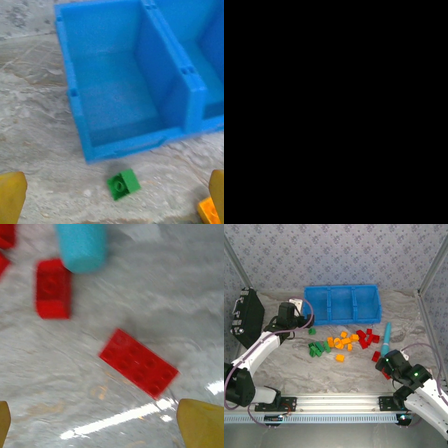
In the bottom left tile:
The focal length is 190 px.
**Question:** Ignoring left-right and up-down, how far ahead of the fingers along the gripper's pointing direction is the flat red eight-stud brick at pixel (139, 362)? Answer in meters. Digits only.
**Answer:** 0.06

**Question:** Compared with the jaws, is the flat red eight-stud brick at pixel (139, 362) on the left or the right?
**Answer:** right

